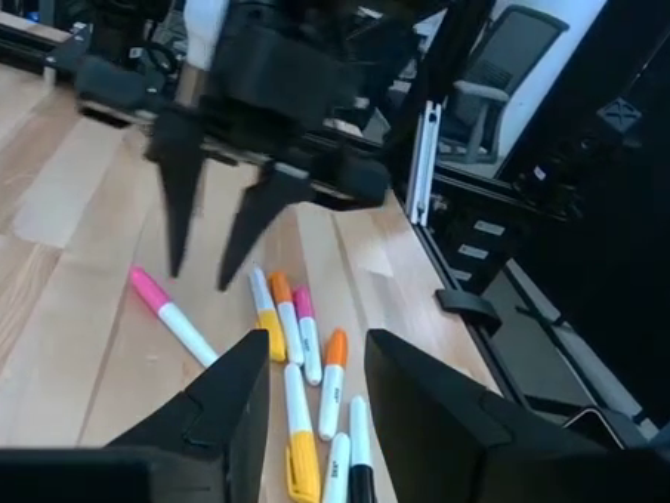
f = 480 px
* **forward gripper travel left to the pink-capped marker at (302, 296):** 22.1 centimetres
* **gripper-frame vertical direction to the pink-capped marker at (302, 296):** down
